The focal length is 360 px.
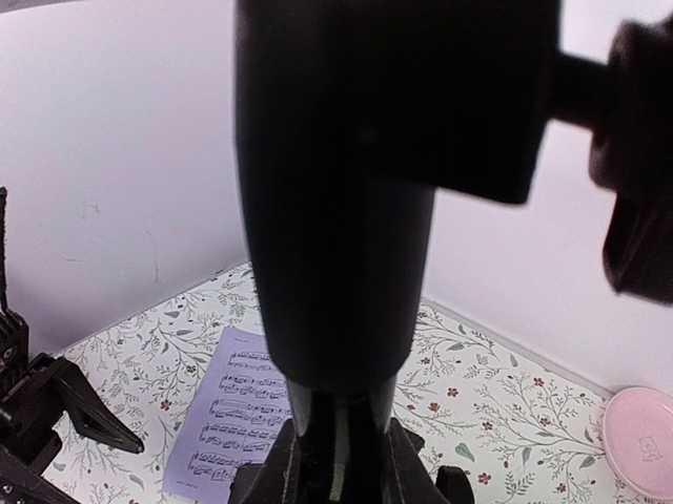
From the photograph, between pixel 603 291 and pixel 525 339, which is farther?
pixel 525 339

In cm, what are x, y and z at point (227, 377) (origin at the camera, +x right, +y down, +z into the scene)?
(-16.4, 19.0, 49.4)

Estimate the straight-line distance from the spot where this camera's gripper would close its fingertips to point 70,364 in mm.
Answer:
216

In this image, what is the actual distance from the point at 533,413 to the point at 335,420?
19.58 inches

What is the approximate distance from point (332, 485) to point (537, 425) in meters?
0.475

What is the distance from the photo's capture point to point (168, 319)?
1.973 feet

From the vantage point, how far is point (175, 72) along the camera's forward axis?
0.563 metres

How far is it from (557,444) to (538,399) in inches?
3.24

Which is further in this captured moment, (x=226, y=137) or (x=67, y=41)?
(x=226, y=137)

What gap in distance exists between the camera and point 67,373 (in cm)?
18.7

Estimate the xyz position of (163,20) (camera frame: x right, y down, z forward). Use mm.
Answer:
(-312, -411, 498)

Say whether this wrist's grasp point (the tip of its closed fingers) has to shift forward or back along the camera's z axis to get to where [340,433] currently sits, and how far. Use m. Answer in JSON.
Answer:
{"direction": "back", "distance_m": 0.026}

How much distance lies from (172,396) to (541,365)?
0.574 meters

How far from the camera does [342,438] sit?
0.068m

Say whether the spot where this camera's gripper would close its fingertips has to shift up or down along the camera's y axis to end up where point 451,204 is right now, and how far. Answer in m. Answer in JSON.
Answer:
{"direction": "up", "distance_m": 0.129}

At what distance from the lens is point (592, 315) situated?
1.468ft

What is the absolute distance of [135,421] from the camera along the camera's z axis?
41.2cm

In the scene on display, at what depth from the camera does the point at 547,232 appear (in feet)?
1.538

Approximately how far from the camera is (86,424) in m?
0.198

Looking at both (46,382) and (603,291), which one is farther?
(603,291)

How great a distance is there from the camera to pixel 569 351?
491mm

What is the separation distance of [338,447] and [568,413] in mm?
522

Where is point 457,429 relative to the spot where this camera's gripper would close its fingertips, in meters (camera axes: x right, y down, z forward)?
(0.158, 0.187, 0.324)

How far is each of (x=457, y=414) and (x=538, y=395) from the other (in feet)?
0.452

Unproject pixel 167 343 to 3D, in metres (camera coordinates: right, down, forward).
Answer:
(-0.289, 0.160, 0.550)

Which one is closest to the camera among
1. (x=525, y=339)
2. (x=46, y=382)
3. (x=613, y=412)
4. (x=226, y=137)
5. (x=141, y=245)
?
(x=46, y=382)

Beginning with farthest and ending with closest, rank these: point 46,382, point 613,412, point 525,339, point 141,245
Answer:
point 141,245 → point 525,339 → point 613,412 → point 46,382
